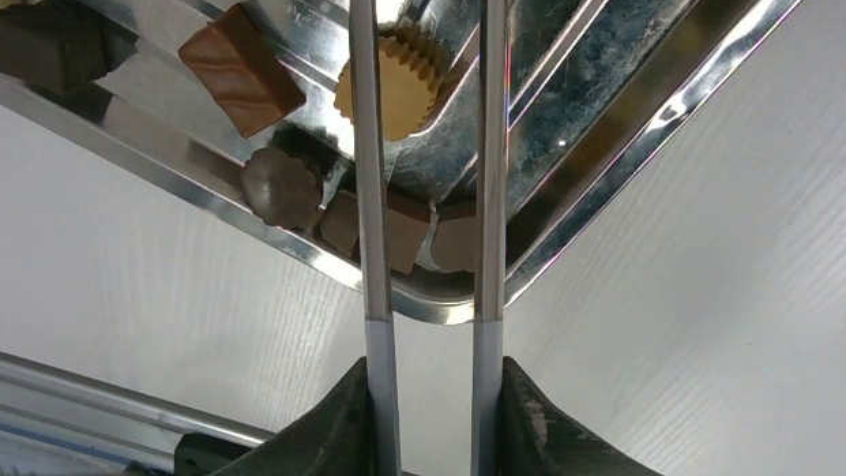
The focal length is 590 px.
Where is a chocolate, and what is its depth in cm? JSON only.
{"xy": [229, 57], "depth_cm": 17.5}
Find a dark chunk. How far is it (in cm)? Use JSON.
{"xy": [40, 38], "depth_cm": 17.1}
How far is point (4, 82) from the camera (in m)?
0.20
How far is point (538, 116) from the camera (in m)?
0.19
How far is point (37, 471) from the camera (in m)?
0.37
